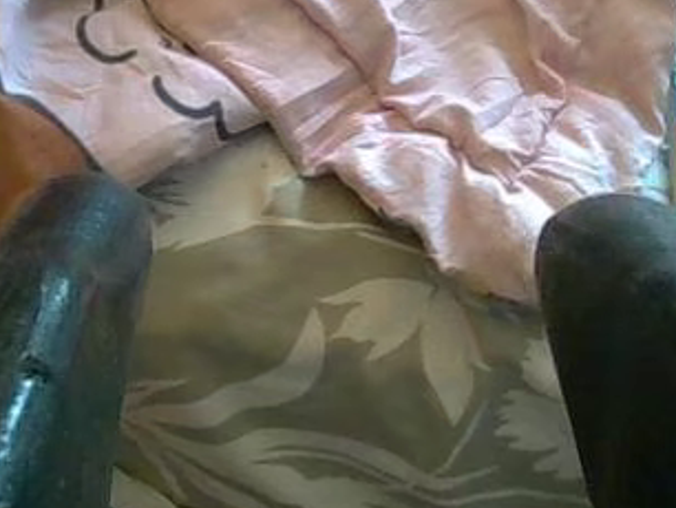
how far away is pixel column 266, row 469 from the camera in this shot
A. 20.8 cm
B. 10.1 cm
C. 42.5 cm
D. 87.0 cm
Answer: C
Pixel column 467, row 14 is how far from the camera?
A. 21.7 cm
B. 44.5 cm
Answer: B
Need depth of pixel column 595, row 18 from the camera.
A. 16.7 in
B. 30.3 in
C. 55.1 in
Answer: A
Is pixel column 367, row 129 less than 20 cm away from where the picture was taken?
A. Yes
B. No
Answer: B
